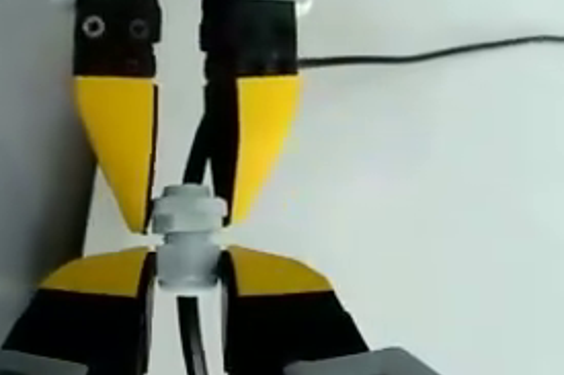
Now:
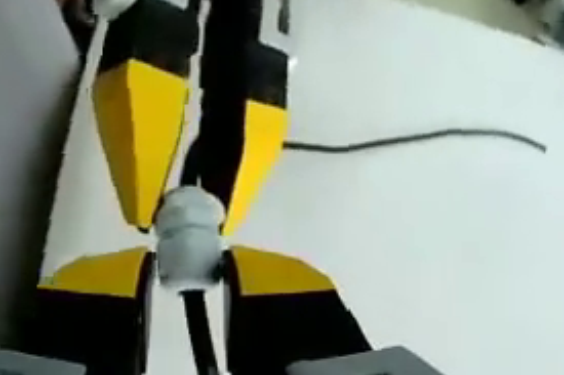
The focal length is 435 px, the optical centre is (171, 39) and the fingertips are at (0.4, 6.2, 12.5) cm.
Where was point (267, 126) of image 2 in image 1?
[270, 100]
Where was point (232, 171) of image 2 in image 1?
[232, 162]
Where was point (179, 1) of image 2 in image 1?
out of view
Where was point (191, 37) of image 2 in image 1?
[153, 21]
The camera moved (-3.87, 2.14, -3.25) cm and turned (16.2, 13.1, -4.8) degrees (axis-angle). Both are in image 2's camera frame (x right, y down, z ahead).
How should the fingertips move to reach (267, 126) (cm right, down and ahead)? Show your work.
Match in image 1: (270, 100)
Lens distortion: small
Corrected for the turn = (270, 100) rotated by (-16.2, -13.1, 4.8) degrees = (161, 236)
Disparity in y = 236 - 126 = 110 px
Pixels from centre = 236 - 39 = 197 px
Depth = (focal length * move down - pixels from centre * move ahead) / disparity = (435 * 2.14 - 197 * (-3.25)) / 110 = (930.9 - (-640.25)) / 110 = 1571.15 / 110 = 14.3 cm
Right of the camera = (x - centre x) * depth / focal length = (267 - 171) * 14.3 / 435 = 3.2 cm
Down from the camera = (y - centre y) * depth / focal length = (126 - 39) * 14.3 / 435 = 2.9 cm
From the fingertips = (right, down, depth) - fingertips = (3.2, 2.9, 14.3) - (0.4, 6.2, 12.5) = (2.8, -3.3, 1.8) cm
Would closing now pinch that exact spot? no
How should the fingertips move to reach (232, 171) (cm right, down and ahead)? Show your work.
Match in image 1: (232, 162)
Lens distortion: small
Corrected for the turn = (232, 162) rotated by (-16.2, -13.1, 4.8) degrees = (115, 311)
Disparity in y = 311 - 171 = 140 px
Pixels from centre = 311 - 39 = 272 px
Depth = (focal length * move down - pixels from centre * move ahead) / disparity = (435 * 2.14 - 272 * (-3.25)) / 140 = (930.9 - (-884)) / 140 = 1814.9 / 140 = 13.0 cm
Right of the camera: about 1.9 cm
Down from the camera: about 4.1 cm
From the fingertips = (right, down, depth) - fingertips = (1.9, 4.1, 13.0) - (0.4, 6.2, 12.5) = (1.5, -2.1, 0.5) cm
Would closing now pinch that exact spot? no
